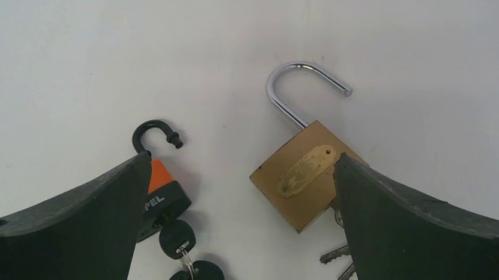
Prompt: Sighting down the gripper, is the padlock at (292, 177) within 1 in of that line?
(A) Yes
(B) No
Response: B

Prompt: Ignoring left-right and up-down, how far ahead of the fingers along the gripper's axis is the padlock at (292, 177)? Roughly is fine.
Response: 1 in

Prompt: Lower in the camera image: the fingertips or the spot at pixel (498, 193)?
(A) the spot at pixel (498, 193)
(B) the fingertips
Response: A

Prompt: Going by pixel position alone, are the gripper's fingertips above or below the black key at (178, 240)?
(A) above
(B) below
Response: A

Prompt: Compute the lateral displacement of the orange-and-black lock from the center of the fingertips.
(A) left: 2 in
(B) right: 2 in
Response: A

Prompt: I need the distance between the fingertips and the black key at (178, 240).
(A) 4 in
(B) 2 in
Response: A

